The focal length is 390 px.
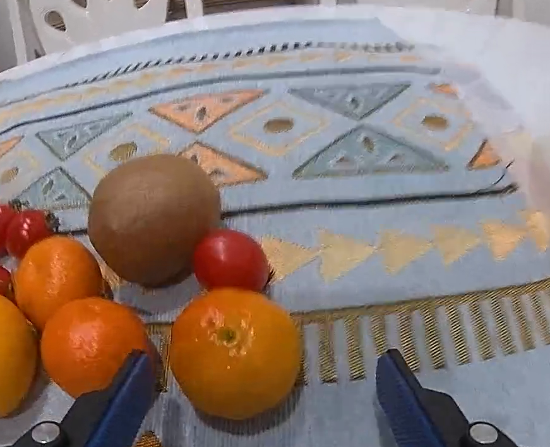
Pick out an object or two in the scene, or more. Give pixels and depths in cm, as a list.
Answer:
- kiwi (153,220): 13.9 cm
- mandarin (235,351): 11.1 cm

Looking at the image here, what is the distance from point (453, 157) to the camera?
20.6cm

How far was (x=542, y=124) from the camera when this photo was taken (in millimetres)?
248

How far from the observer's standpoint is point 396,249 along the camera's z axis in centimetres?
16.9

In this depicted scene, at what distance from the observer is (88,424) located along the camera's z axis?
73 mm

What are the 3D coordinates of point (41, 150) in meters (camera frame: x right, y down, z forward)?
(-0.174, -0.058, 0.253)

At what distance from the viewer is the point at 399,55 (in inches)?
11.62

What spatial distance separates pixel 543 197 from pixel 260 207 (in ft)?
0.520

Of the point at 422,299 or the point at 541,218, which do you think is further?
the point at 541,218

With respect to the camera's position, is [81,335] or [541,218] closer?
[81,335]

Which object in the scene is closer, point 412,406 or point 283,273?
point 412,406

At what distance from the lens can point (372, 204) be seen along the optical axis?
18.8cm

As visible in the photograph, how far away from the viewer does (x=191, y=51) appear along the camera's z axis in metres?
0.355

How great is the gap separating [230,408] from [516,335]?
0.115 meters

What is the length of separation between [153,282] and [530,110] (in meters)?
0.305

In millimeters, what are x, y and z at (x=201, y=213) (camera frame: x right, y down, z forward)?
(-28, -4, 145)

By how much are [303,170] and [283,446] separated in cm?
13.7

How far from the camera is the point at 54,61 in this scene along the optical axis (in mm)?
442
